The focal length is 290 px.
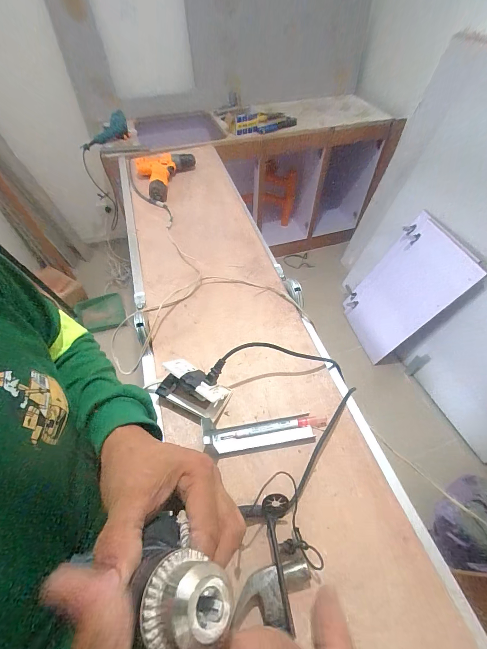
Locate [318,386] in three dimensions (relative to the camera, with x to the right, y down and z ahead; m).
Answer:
(0.133, 0.109, 0.511)

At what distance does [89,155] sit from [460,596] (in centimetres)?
189.9

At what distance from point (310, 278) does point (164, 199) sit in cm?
132.5

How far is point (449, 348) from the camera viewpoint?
1.38 meters

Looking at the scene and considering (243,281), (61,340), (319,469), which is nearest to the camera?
(61,340)

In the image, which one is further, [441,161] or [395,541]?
[441,161]

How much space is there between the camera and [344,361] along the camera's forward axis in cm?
173.5

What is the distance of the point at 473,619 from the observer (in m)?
0.34

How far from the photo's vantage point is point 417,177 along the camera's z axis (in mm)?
1429

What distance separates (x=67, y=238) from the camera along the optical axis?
1.91 metres

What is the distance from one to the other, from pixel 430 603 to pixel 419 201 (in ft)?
5.32

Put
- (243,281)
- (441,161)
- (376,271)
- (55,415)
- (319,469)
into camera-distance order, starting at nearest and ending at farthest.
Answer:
(55,415) → (319,469) → (243,281) → (441,161) → (376,271)

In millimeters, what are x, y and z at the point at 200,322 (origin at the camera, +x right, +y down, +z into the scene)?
(-90, -4, 606)

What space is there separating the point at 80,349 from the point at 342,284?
1.64 m

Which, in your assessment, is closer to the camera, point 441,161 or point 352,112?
point 441,161

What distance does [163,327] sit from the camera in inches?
23.54

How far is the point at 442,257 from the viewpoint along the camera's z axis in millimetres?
1280

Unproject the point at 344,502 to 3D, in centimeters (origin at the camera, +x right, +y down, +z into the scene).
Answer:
(14.3, 25.1, 40.9)

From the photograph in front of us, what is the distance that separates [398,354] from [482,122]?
1037mm

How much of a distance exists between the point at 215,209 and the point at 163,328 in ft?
1.40

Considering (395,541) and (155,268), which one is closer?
(395,541)

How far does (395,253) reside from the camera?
4.813ft

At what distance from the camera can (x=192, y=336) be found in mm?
589
